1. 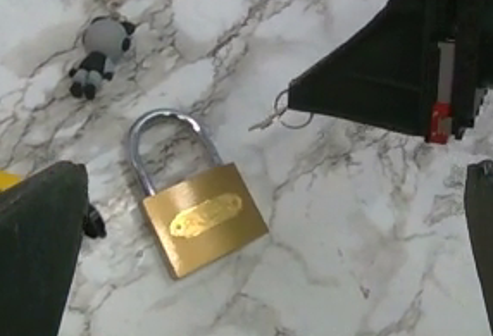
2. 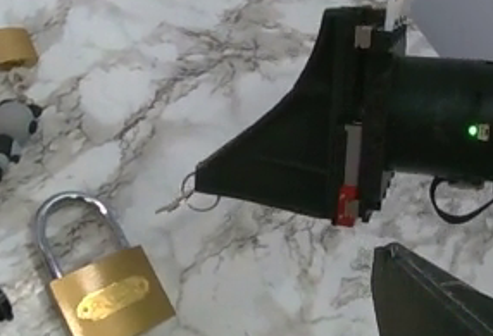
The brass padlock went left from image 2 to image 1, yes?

no

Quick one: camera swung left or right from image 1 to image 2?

right

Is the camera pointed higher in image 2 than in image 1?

yes

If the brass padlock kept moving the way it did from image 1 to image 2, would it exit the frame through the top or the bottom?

the bottom

